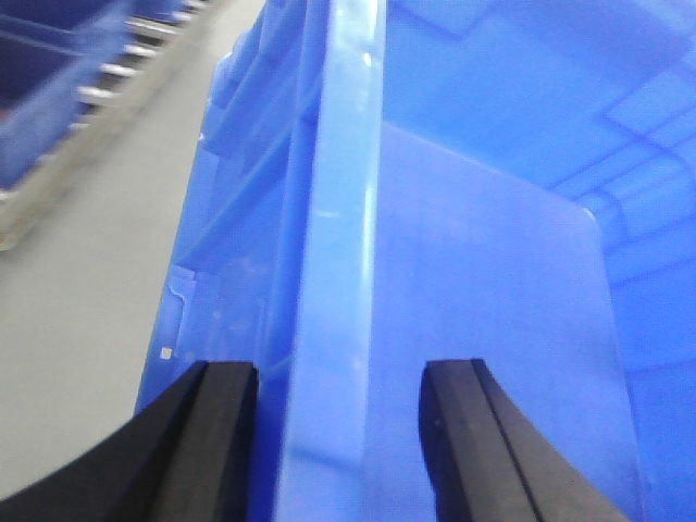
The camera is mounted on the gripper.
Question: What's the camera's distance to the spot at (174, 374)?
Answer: The depth is 21.1 centimeters.

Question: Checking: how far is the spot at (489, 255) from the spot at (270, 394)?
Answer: roughly 27.3 centimeters

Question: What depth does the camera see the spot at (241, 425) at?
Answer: Maybe 9.6 centimeters.

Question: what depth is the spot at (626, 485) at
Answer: It's 32.4 centimeters away.

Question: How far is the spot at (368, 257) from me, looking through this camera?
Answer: 10.3 centimeters from the camera.

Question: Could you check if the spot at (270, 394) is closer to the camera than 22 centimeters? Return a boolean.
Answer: true

